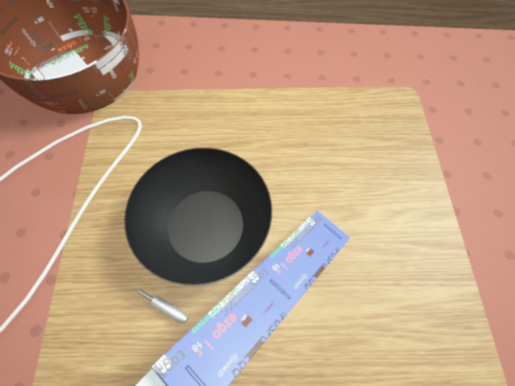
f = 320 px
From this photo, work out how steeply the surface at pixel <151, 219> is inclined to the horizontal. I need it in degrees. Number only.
50
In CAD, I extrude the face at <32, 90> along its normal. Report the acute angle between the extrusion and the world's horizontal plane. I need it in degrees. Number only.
2
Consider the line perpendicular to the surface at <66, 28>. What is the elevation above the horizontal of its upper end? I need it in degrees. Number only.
20
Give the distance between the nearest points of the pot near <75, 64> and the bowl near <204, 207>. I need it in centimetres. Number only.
13
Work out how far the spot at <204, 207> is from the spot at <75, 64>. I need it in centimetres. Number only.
28
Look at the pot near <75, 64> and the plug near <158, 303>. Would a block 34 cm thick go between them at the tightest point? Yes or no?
no
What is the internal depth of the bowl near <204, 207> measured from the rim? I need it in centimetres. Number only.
4
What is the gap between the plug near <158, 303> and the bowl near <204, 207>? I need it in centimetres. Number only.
3
